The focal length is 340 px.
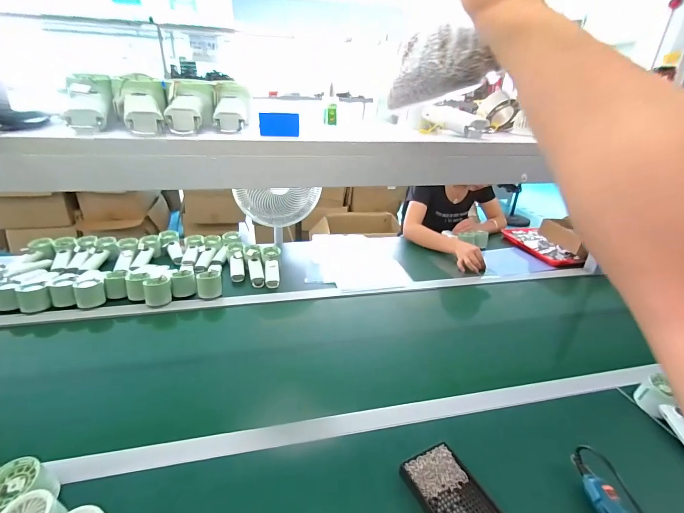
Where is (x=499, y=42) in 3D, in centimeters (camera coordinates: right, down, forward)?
(12.9, -17.5, 27.6)

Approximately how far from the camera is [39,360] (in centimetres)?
89.5

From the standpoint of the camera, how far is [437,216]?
1.595m

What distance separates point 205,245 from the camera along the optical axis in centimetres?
122.8

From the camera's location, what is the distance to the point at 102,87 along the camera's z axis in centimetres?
46.6

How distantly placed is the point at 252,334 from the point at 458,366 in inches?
28.17

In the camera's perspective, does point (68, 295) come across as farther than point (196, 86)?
Yes

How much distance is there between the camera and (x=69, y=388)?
34.20 inches

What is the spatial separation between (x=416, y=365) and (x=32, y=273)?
1.240 m

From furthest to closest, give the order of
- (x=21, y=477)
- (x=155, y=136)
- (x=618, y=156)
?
(x=21, y=477)
(x=155, y=136)
(x=618, y=156)

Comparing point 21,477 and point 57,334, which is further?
point 57,334

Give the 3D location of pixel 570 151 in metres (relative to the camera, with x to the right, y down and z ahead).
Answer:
(0.164, -0.075, 0.242)

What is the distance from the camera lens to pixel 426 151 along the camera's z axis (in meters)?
1.595

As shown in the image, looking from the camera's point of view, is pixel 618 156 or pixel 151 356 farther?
pixel 151 356

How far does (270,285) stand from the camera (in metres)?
1.041

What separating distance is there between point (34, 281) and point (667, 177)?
4.243ft

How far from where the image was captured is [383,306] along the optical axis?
3.919ft

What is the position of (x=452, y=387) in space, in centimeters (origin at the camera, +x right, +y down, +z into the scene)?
(38.1, 44.9, 116.0)

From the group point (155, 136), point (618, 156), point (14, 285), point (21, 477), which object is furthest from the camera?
point (14, 285)

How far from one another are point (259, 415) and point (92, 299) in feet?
1.904

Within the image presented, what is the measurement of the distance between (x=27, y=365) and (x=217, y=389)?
486 mm

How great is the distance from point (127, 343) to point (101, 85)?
0.729 metres

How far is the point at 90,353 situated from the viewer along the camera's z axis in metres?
0.919
